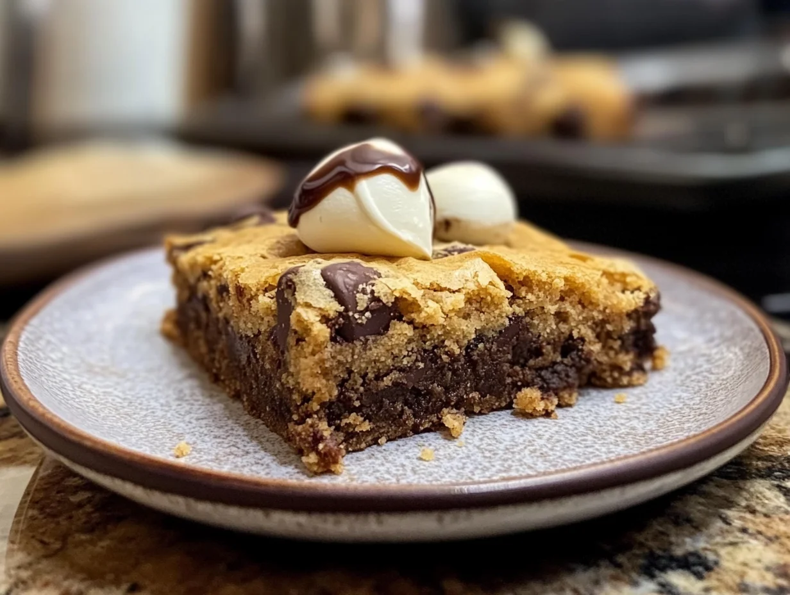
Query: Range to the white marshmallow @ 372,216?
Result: 23.8 centimetres, roughly.
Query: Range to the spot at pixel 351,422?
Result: 22.9 centimetres, roughly.
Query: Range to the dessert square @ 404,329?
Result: 23.1 centimetres, roughly.
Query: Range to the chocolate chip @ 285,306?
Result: 22.6 centimetres, roughly.
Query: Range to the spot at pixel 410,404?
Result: 23.6 centimetres, roughly.
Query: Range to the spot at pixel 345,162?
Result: 24.3 centimetres, roughly.
